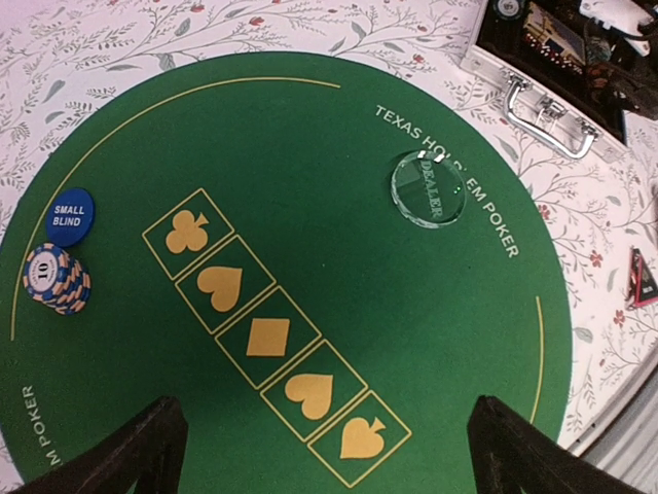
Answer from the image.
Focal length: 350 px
The case handle is, relative to the gripper in this image, on the right.
Vertical direction of the case handle from the blue small-blind disc in the frame: up
The blue small-blind disc, as compared with the case handle, is found further to the left in the image.
